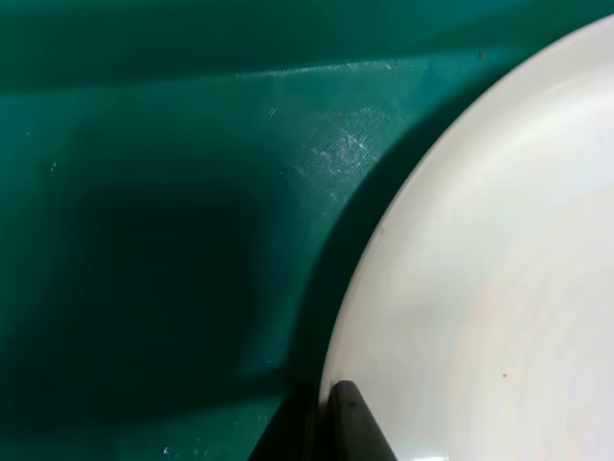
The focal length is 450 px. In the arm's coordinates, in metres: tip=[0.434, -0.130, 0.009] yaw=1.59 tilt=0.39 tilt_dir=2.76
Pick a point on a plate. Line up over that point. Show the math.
Plate: pixel (548, 343)
Spot straight below the gripper: (309, 373)
Gap right in the image ≈ 0.063 m
Gap up in the image ≈ 0.006 m
Image right, in the arm's axes = (cos(yaw), sin(yaw)) = (cos(1.59), sin(1.59)) = (-0.019, 1.000)
Image up, in the arm's axes = (-sin(yaw), cos(yaw)) = (-1.000, -0.019)
Move = gap right × image right + gap up × image up = 0.063 × (-0.019, 1.000) + 0.006 × (-1.000, -0.019) = (-0.007, 0.063) m
Target = tip + move = (0.434, -0.130) + (-0.007, 0.063) = (0.427, -0.067) m
Length of the move = √((-0.007)² + 0.063²) = 0.063 m
Lined up before the move (within 0.02 m)? 0.063 ≥ 0.02, so no
